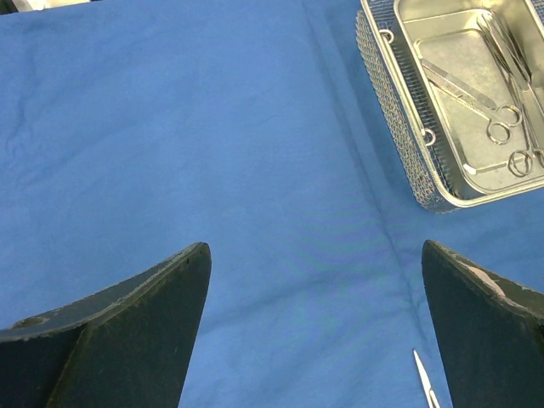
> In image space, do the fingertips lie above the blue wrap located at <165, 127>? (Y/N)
N.
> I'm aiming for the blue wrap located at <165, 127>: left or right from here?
Left.
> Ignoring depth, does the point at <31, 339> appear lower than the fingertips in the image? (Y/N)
Y.
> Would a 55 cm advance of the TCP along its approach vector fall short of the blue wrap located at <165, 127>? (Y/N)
N.
